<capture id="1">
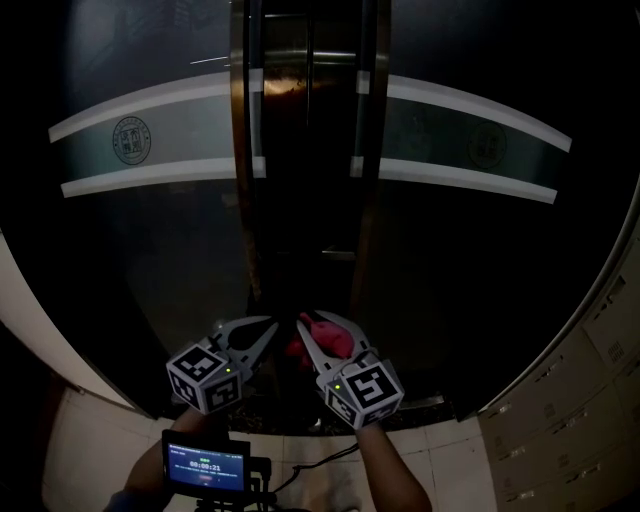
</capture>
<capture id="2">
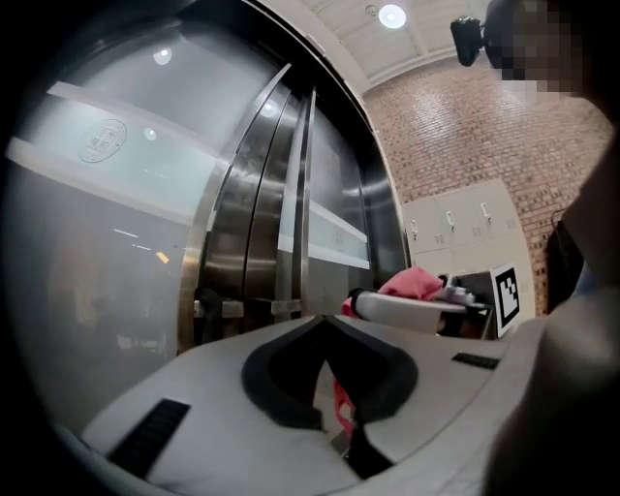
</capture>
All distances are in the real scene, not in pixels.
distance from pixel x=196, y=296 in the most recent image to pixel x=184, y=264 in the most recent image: 5.0cm.
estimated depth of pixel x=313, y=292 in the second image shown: 51.2cm.
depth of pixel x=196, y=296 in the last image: 17.5cm.
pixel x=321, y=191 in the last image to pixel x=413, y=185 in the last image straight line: 140.2cm.
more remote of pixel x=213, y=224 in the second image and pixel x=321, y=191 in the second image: Pixel x=321, y=191 in the second image.
